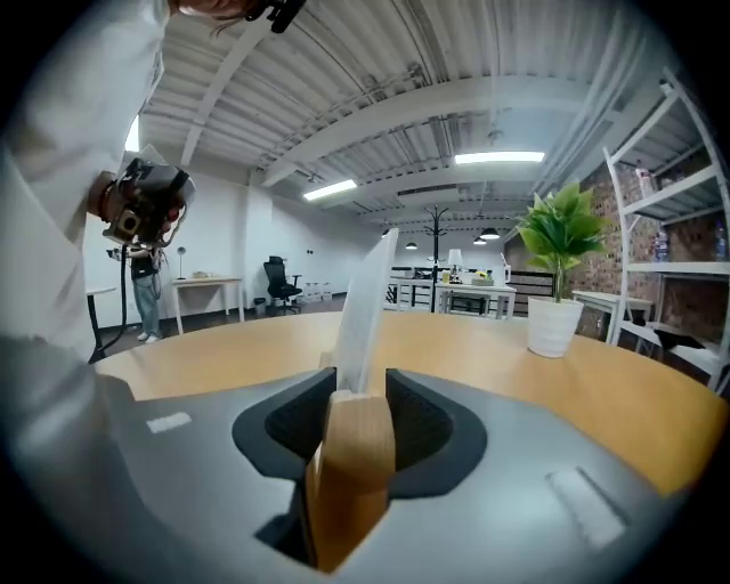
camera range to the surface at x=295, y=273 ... 4.45 meters
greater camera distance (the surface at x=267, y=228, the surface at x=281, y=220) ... the surface at x=281, y=220
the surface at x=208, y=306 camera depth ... 2.68 meters
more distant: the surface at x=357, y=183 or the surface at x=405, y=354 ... the surface at x=357, y=183
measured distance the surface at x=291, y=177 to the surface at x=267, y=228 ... 1.37 meters
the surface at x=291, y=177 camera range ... 3.48 meters
